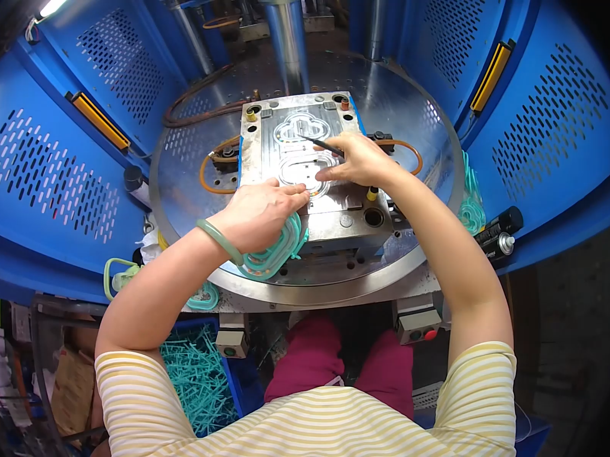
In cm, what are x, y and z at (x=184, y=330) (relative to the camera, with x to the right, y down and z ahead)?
(-53.8, 46.2, 87.8)

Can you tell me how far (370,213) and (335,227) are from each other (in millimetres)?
64

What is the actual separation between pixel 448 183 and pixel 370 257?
1.101 feet

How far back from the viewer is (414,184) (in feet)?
0.901

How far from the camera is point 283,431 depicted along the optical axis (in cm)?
20.7

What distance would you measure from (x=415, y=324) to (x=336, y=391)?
39.4cm

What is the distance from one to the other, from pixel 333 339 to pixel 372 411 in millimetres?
406

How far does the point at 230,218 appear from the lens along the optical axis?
0.820 ft

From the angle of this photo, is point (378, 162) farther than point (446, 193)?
No

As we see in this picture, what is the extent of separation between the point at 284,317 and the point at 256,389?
40.1 centimetres

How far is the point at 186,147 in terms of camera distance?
0.687 metres

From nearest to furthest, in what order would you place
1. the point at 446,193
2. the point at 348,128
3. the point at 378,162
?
1. the point at 378,162
2. the point at 348,128
3. the point at 446,193

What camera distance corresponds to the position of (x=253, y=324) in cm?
111.9

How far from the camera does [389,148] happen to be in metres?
0.603

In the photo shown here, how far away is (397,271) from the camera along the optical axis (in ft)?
1.656

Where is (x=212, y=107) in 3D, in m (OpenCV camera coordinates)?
(-0.344, -0.469, 0.757)

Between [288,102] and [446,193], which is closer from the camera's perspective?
[288,102]

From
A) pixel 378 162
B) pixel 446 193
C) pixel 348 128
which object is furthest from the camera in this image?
pixel 446 193

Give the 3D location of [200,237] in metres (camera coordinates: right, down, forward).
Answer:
(-0.110, 0.009, 0.230)

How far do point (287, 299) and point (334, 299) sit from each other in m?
0.112

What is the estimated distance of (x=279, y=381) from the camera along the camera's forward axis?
1.720 feet

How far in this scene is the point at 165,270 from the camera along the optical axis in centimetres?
21.2
